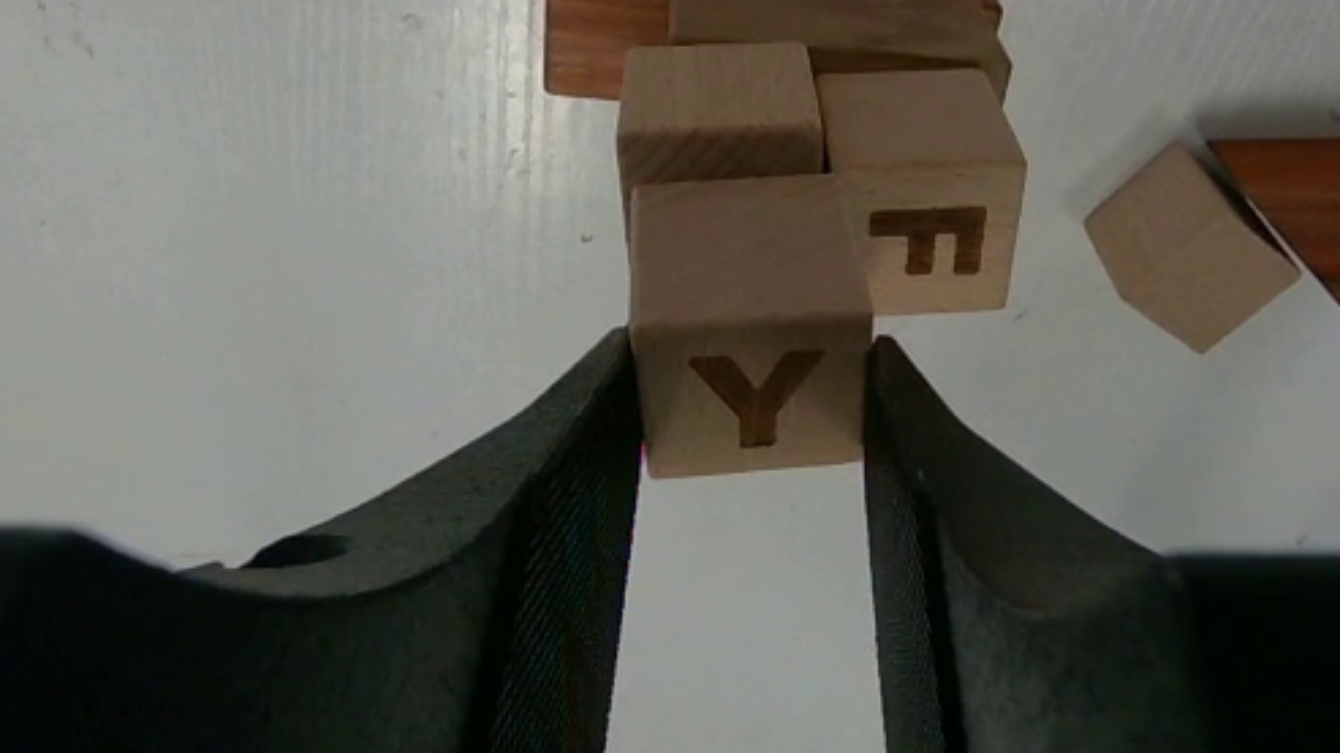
If you cut the photo vertically between the tan cube near column 1183, row 248 and the tan block near column 928, row 164, would the tan block near column 928, row 164 be on the left-hand piece?
Yes

Adding atmospheric haze in post, where far objects fade toward gray, which of the tan cube near column 1183, row 248 or the tan block near column 928, row 164 would keep more of its original color?
The tan block

If the tan cube near column 1183, row 248 had been mistakenly moved to exactly where the tan block near column 928, row 164 is, which way would it need to go back in the image, right or left?
Right

Suppose the lens is sharp at the distance of the tan block near column 928, row 164. Is the tan cube near column 1183, row 248 blurry from being behind the focus or in front of the focus?
Behind the focus

